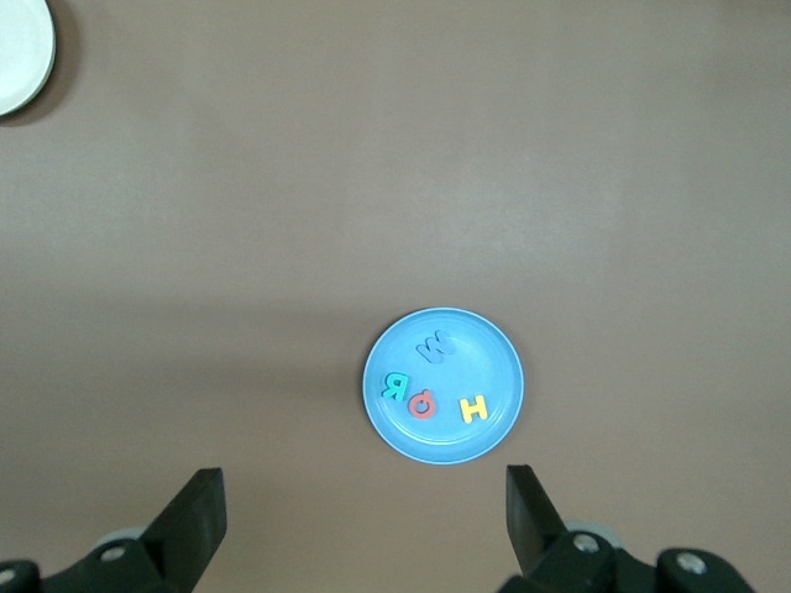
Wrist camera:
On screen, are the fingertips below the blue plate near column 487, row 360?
yes

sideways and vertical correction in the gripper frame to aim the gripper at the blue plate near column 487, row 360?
right: 12.6 centimeters, then down: 6.7 centimeters

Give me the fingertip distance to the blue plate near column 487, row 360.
44.9 centimeters

